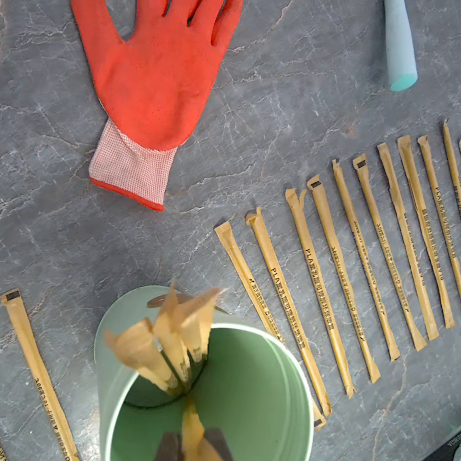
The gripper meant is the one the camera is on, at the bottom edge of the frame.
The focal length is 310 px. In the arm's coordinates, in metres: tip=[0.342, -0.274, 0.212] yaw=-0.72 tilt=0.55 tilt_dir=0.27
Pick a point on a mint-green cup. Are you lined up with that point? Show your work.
Mint-green cup: pixel (275, 441)
Spot straight below the gripper: (117, 328)
Offset right in the image: about 0.075 m
Offset up in the image: about -0.043 m
Image right, in the arm's axes = (cos(yaw), sin(yaw)) = (cos(-0.72), sin(-0.72)) = (0.752, -0.659)
Image up, in the arm's axes = (-sin(yaw), cos(yaw)) = (0.659, 0.752)
Move = offset right * image right + offset up * image up = 0.075 * (0.752, -0.659) + (-0.043) * (0.659, 0.752) = (0.028, -0.082) m
Target = tip + move = (0.342, -0.274) + (0.028, -0.082) = (0.370, -0.356) m
Length of the move = sqrt(0.028^2 + (-0.082)^2) = 0.087 m
Lined up (within 0.02 m)? 0.087 >= 0.02, so no
